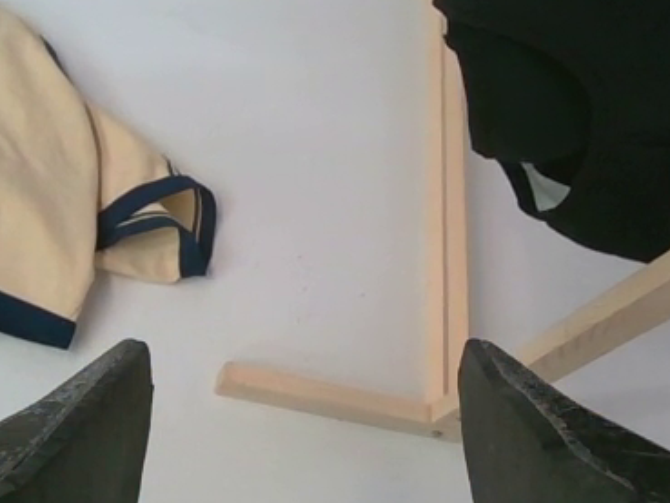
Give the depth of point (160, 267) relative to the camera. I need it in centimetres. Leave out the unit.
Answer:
45.8
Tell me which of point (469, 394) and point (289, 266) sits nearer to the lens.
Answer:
point (469, 394)
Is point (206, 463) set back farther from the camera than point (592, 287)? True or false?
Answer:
False
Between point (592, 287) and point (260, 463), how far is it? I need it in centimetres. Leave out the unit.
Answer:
29.0
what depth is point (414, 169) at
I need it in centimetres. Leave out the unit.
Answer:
56.9
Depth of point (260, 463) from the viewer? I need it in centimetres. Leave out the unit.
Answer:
42.7
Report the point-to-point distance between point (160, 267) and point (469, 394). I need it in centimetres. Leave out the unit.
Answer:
34.2
